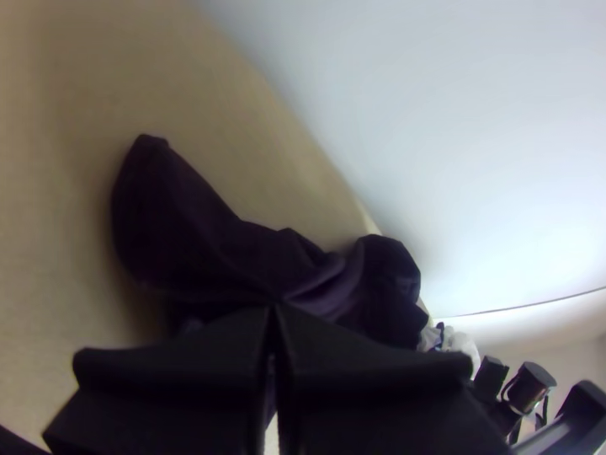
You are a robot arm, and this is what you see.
does point (351, 133) sit closer to the lens than point (33, 192) does -> no
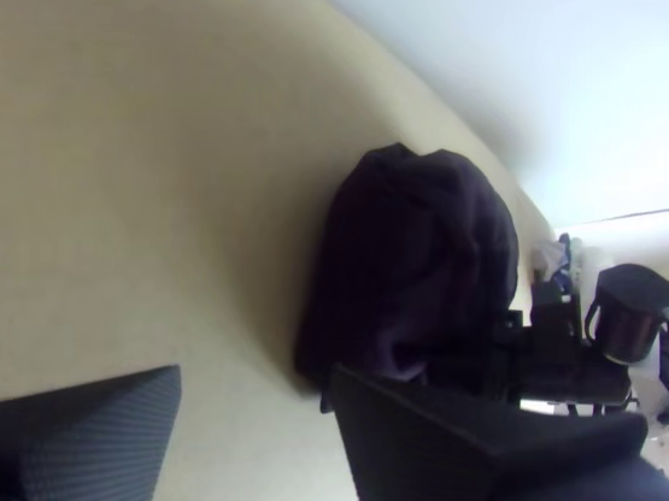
does point (56, 60) sit closer to the lens than point (294, 234) does -> yes
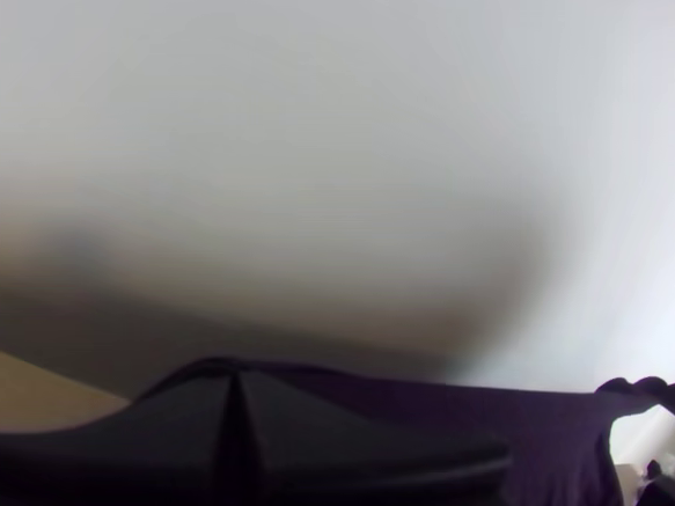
does point (122, 279) sit closer to the lens than point (37, 15) does -> no
